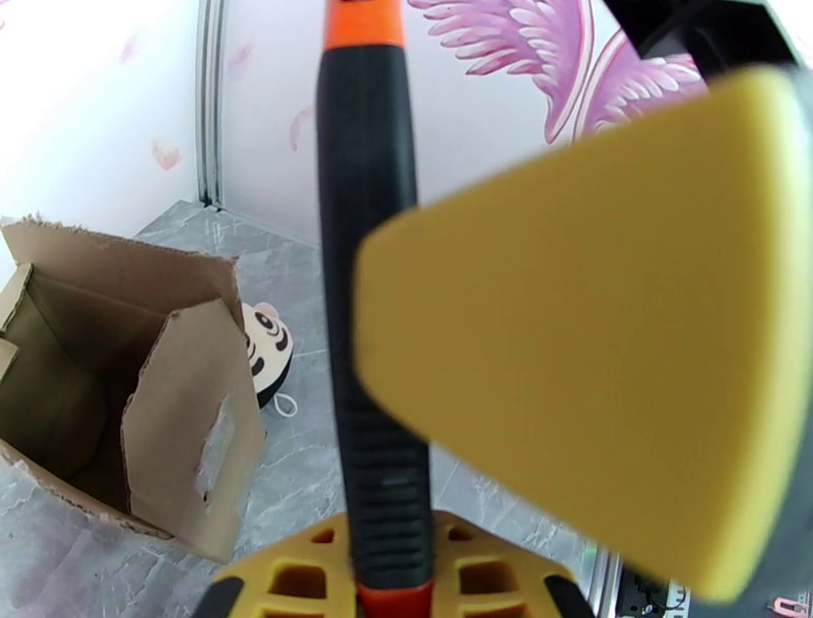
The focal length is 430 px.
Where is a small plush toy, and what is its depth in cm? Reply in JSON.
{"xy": [267, 352], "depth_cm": 36.0}
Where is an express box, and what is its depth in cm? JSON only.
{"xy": [113, 396], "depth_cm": 35.7}
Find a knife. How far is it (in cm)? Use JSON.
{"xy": [346, 305], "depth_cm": 5.6}
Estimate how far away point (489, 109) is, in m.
0.467
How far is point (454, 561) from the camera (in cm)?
6.8
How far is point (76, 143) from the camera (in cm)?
37.1
